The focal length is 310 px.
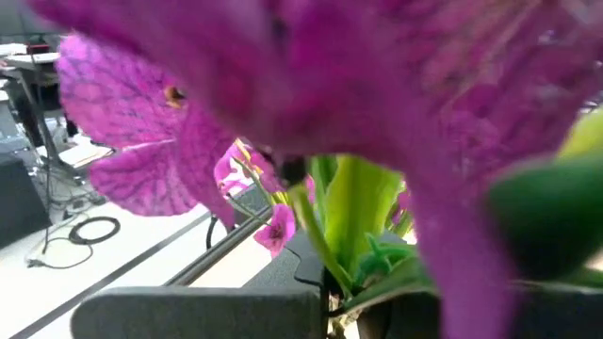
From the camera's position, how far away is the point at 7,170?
1738mm

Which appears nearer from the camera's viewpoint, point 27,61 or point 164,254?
point 164,254

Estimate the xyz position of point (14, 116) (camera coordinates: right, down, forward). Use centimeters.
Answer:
(-194.3, -37.7, 202.8)

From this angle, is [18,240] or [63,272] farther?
[18,240]

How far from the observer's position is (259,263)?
1.717 feet

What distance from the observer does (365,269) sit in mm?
73

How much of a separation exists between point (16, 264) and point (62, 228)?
0.325 m

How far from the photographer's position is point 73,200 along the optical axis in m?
2.278

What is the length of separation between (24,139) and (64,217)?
0.574 metres

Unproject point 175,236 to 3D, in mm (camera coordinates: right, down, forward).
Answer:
(-819, 412, 1943)

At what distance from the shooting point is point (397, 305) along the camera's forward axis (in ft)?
0.177

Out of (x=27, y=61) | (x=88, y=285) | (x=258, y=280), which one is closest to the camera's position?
(x=258, y=280)

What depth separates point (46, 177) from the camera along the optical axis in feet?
7.119

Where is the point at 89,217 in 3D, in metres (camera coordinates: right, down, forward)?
(-1.489, 0.316, 2.094)

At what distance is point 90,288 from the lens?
1555 millimetres

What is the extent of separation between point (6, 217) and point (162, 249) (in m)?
0.919

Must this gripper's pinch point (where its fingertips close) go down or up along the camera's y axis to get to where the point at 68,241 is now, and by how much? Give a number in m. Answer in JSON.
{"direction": "down", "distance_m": 0.411}

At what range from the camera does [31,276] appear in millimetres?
1623

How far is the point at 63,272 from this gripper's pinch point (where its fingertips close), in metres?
2.097

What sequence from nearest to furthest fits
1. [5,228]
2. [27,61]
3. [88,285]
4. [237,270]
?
[237,270] → [88,285] → [5,228] → [27,61]

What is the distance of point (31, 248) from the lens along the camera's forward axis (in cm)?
182.5

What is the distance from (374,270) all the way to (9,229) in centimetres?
250.2

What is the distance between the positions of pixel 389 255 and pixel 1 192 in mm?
2425

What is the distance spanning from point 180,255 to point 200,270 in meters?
1.457

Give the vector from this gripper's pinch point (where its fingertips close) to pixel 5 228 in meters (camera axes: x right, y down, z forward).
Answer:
(-1.775, 0.311, 1.676)

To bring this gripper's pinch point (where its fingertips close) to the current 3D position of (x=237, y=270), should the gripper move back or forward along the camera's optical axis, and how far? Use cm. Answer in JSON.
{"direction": "forward", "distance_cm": 39.7}
